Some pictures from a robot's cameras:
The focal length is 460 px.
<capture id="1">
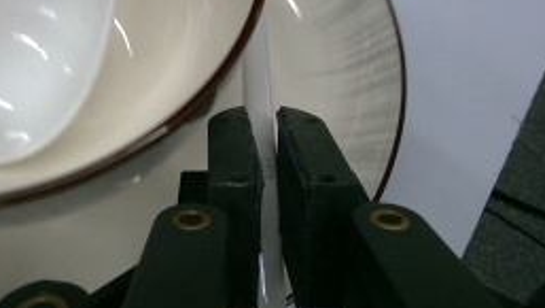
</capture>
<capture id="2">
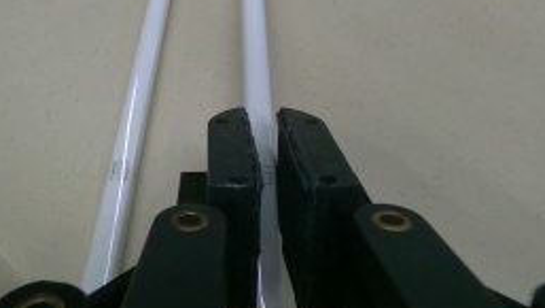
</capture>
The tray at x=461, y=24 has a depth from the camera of 148 millimetres.
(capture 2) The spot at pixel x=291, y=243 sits 85 millimetres from the camera.
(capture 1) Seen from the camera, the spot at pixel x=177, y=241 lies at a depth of 66 millimetres.
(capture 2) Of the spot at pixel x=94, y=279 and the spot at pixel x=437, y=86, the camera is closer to the spot at pixel x=94, y=279.
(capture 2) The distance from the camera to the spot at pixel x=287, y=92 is 135 millimetres.
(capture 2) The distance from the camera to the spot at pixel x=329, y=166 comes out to 81 millimetres.
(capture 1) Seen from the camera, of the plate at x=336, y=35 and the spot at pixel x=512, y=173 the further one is the spot at pixel x=512, y=173.
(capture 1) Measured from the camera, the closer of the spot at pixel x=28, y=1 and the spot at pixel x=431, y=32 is the spot at pixel x=28, y=1.
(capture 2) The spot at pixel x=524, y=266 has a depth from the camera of 121 millimetres.
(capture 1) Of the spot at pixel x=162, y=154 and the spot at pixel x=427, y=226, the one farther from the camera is the spot at pixel x=162, y=154.
